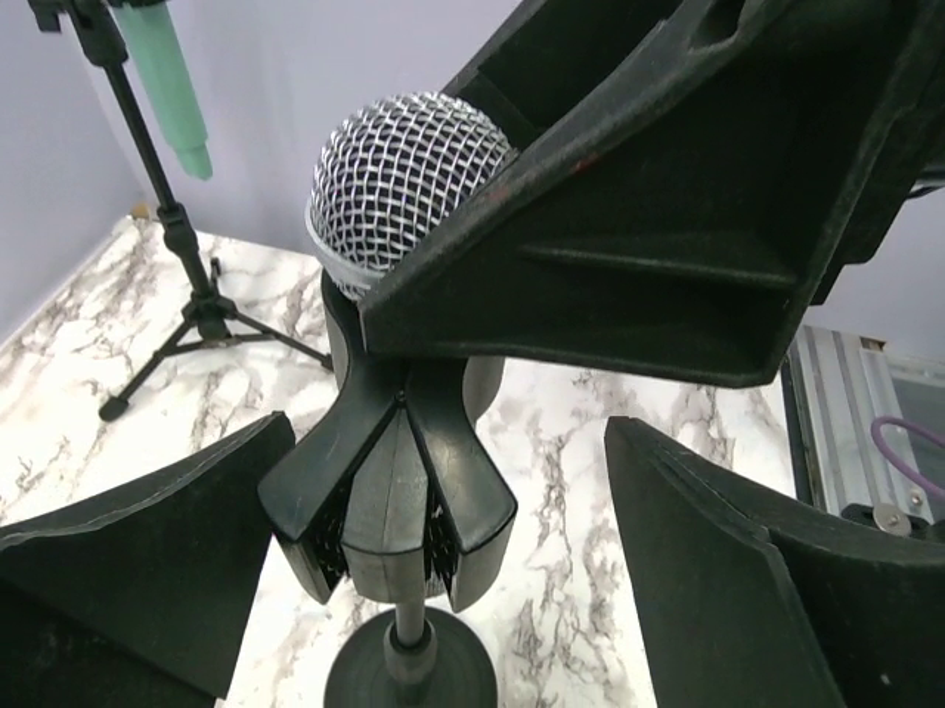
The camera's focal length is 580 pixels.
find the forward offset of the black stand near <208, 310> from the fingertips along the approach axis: 25.8 centimetres
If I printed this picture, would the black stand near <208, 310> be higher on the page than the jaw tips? yes
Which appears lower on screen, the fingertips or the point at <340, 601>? the point at <340, 601>
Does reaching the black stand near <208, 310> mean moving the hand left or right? left
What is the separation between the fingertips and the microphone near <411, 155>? 6.9 centimetres
